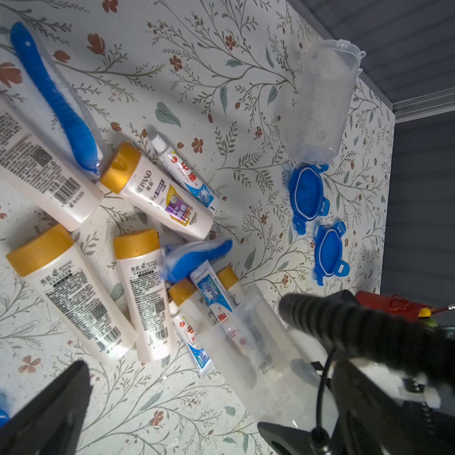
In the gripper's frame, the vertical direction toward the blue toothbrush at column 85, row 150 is up.
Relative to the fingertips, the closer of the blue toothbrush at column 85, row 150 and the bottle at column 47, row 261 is the bottle.
